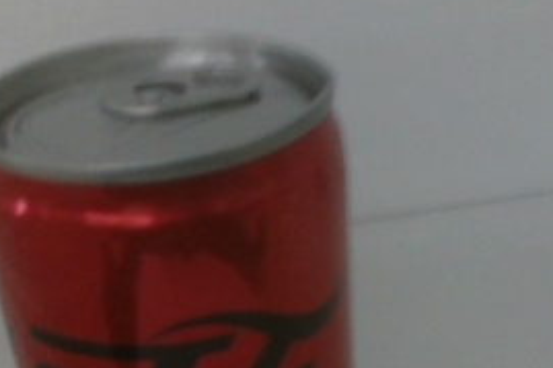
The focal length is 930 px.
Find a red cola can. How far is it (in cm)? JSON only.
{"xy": [165, 356], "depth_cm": 12.8}
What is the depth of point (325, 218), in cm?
14.2
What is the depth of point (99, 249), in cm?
12.2
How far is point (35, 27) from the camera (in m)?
0.348
